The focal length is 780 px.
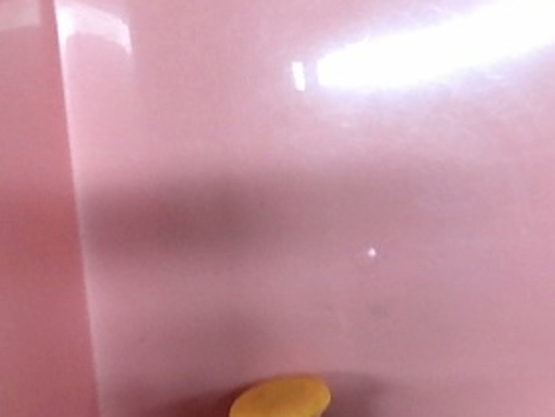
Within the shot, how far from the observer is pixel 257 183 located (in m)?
0.296

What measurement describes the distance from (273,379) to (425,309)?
6.6 centimetres

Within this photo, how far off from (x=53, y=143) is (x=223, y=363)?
4.09 inches

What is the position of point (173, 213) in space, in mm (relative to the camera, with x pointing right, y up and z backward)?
(-39, -2, -302)

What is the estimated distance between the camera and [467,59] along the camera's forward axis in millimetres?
281

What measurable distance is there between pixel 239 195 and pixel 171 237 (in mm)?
31

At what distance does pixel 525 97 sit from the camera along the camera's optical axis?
0.281 meters

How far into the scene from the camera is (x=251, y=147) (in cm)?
29.4

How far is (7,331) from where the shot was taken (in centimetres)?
26.0

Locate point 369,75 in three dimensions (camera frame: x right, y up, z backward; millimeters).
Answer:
(34, 48, -286)

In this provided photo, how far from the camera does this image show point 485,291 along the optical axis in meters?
0.292

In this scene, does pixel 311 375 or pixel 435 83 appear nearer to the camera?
pixel 435 83

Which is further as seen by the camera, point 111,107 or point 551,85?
point 111,107

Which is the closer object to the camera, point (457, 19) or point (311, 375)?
point (457, 19)

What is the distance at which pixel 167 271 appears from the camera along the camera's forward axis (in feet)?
1.001

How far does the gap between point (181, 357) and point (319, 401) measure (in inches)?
2.41

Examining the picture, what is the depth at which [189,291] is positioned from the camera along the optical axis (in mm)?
305

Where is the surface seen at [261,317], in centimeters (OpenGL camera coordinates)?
(-0.6, -4.3, -30.3)

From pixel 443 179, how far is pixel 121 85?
124 millimetres

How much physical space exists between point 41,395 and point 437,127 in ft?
0.560

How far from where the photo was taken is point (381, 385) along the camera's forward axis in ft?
0.990
